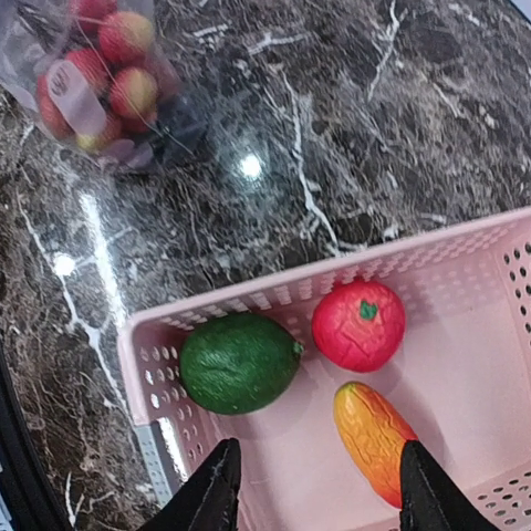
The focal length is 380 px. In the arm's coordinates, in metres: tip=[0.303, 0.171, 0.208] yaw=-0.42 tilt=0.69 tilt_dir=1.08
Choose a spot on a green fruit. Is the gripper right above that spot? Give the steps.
Green fruit: pixel (239, 360)
Going straight down, the gripper lands at: (306, 393)
Error right in the picture ~ -0.040 m
Error up in the picture ~ 0.026 m
Picture right, in the arm's axes = (cos(yaw), sin(yaw)) = (cos(-0.42), sin(-0.42)) = (0.913, -0.408)
Picture up, in the arm's axes = (-sin(yaw), cos(yaw)) = (0.408, 0.913)
Move = error right * picture right + error up * picture up = -0.040 * (0.913, -0.408) + 0.026 * (0.408, 0.913) = (-0.026, 0.040) m
New position = tip + move = (0.303, 0.171) + (-0.026, 0.040) = (0.277, 0.211) m
Length of the move = sqrt((-0.026)**2 + 0.040**2) = 0.048 m
Lined up (within 0.02 m)? 0.048 >= 0.02, so no
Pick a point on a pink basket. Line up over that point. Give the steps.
Pink basket: pixel (476, 376)
Going straight down, the gripper lands at: (306, 393)
Error right in the picture ~ 0.137 m
Error up in the picture ~ 0.007 m
Picture right, in the arm's axes = (cos(yaw), sin(yaw)) = (cos(-0.42), sin(-0.42)) = (0.913, -0.408)
Picture up, in the arm's axes = (-sin(yaw), cos(yaw)) = (0.408, 0.913)
Move = error right * picture right + error up * picture up = 0.137 * (0.913, -0.408) + 0.007 * (0.408, 0.913) = (0.128, -0.050) m
New position = tip + move = (0.303, 0.171) + (0.128, -0.050) = (0.431, 0.121) m
Length of the move = sqrt(0.128**2 + (-0.050)**2) = 0.137 m
Lined up to begin with (within 0.02 m)? 0.137 >= 0.02, so no
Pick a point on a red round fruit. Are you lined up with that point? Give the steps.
Red round fruit: pixel (360, 320)
Going straight down, the gripper lands at: (306, 393)
Error right in the picture ~ 0.031 m
Error up in the picture ~ 0.050 m
Picture right, in the arm's axes = (cos(yaw), sin(yaw)) = (cos(-0.42), sin(-0.42)) = (0.913, -0.408)
Picture up, in the arm's axes = (-sin(yaw), cos(yaw)) = (0.408, 0.913)
Move = error right * picture right + error up * picture up = 0.031 * (0.913, -0.408) + 0.050 * (0.408, 0.913) = (0.049, 0.033) m
New position = tip + move = (0.303, 0.171) + (0.049, 0.033) = (0.352, 0.204) m
Length of the move = sqrt(0.049**2 + 0.033**2) = 0.059 m
Lined up (within 0.02 m)? 0.059 >= 0.02, so no
